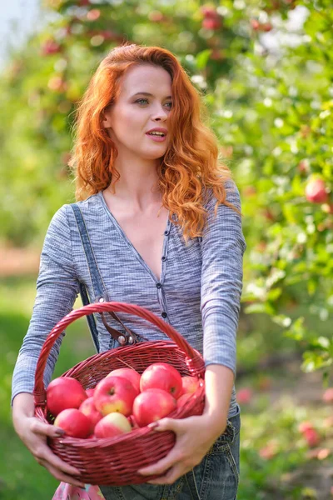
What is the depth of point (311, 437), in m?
7.377
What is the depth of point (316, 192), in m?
5.889
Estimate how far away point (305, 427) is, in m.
7.514
